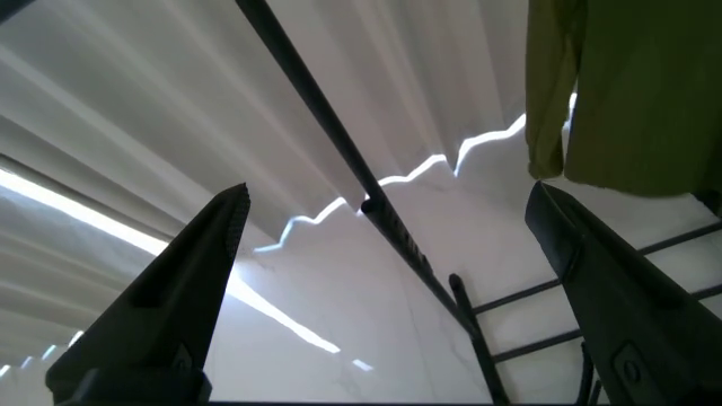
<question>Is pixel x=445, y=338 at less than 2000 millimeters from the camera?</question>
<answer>Yes</answer>
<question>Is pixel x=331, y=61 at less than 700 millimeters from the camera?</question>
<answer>No</answer>
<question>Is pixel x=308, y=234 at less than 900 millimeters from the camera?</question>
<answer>No</answer>
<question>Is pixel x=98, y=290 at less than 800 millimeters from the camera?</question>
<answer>No</answer>
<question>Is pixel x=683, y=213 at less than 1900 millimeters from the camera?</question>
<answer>Yes</answer>
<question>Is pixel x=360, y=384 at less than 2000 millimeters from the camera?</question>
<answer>Yes</answer>
